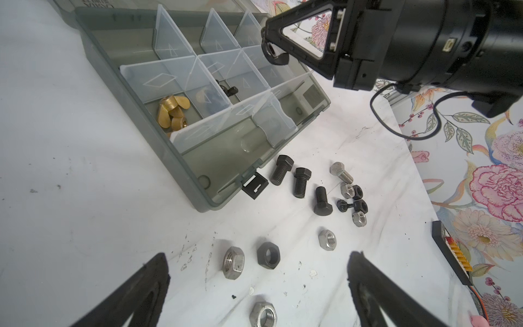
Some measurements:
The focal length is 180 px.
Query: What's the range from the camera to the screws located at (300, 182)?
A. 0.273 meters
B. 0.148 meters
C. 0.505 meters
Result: A
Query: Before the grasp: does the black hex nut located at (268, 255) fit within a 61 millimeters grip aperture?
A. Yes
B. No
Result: A
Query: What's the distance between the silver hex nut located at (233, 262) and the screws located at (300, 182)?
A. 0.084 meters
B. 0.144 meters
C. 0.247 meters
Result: B
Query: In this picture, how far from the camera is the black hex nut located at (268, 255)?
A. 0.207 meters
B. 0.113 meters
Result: A
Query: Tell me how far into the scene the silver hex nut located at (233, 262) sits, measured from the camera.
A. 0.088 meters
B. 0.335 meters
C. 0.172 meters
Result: C
